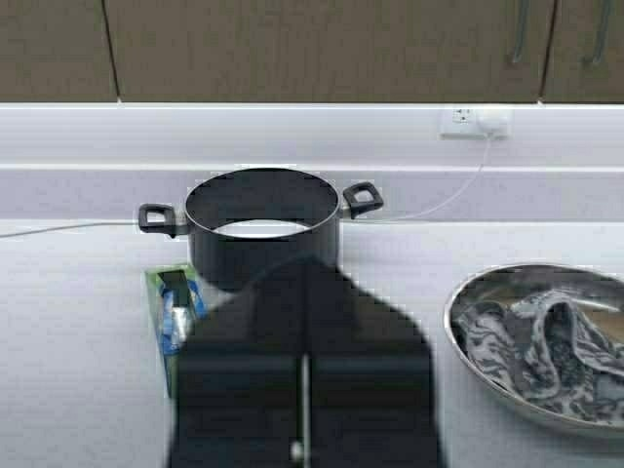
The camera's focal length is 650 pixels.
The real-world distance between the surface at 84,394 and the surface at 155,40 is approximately 368mm.
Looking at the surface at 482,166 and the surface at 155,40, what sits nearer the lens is the surface at 155,40.
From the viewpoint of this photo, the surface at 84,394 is 683mm away.
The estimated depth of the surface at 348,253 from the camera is 927mm.
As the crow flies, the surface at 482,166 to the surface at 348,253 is 261mm.
